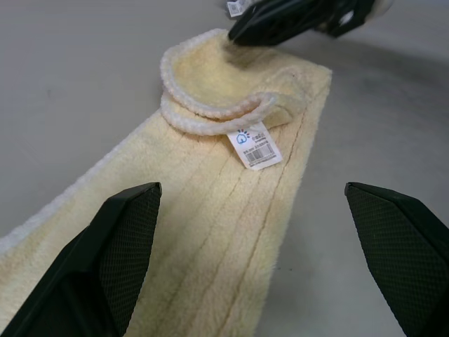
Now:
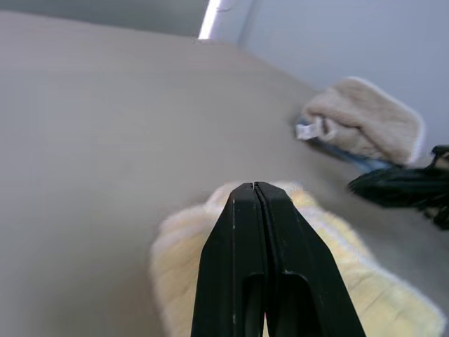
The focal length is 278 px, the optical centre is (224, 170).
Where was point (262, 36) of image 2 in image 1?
out of view
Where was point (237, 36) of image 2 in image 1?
out of view
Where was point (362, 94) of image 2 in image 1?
out of view
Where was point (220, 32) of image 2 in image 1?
out of view
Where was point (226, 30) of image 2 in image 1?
out of view
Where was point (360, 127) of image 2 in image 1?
out of view
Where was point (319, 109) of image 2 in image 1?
out of view
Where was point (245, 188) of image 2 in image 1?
on the gripper
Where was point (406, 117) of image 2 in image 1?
out of view
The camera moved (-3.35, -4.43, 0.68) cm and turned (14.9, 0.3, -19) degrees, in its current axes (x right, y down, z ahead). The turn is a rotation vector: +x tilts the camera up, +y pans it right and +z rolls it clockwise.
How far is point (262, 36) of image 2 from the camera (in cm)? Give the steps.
Same point in image 1: out of view, so can't triangulate
Estimated depth ≈ 82.0 cm
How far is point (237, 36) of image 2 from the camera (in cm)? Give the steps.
Same point in image 1: out of view, so can't triangulate
Estimated depth ≈ 84.3 cm
